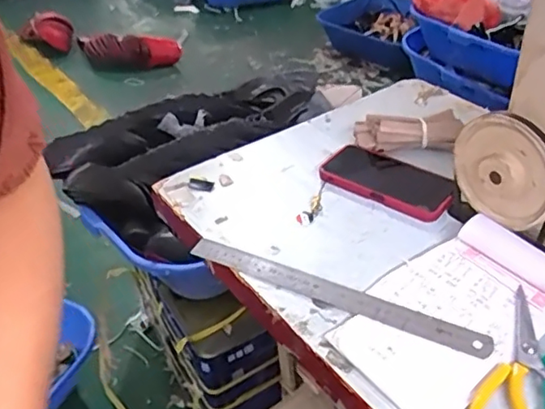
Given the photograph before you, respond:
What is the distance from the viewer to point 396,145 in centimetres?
76.9

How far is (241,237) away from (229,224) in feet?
0.08

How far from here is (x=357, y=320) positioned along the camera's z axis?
1.811 feet

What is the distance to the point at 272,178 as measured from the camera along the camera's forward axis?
2.494ft

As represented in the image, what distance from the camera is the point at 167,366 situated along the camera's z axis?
4.942 feet

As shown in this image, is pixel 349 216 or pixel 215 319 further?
pixel 215 319

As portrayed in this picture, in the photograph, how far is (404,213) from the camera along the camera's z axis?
682 mm

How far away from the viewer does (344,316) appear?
56.0 cm

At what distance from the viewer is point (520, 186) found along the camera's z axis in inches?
22.88

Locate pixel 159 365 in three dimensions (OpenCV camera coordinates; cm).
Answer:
(-28.8, 41.1, 150.6)

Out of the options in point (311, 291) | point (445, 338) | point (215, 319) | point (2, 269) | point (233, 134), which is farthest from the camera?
point (233, 134)

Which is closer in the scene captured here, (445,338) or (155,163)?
(445,338)

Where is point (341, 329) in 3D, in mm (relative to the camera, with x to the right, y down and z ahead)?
(65, 117, 543)

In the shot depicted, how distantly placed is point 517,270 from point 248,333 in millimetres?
593

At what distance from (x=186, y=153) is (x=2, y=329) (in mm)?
890

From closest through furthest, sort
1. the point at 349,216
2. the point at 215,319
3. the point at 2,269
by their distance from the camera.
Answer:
the point at 2,269 → the point at 349,216 → the point at 215,319

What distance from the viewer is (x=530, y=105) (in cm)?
59.1

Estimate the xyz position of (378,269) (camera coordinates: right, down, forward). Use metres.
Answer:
(0.113, 0.069, 0.615)

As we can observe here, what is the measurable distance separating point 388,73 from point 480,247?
7.442 feet

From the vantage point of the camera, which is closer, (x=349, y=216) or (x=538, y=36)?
(x=538, y=36)

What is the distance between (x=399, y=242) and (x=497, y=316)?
0.477 feet

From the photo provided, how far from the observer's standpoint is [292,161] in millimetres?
783

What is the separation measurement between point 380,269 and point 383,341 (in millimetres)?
102
